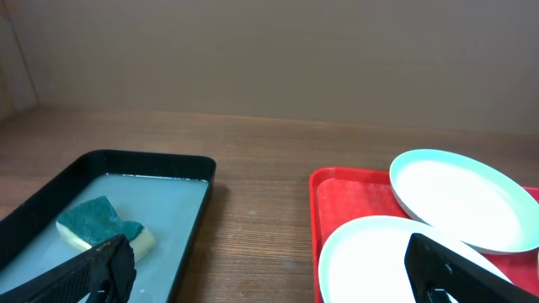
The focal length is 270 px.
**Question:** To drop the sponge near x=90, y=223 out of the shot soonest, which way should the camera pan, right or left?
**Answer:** Right

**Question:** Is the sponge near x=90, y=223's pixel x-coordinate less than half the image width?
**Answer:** Yes

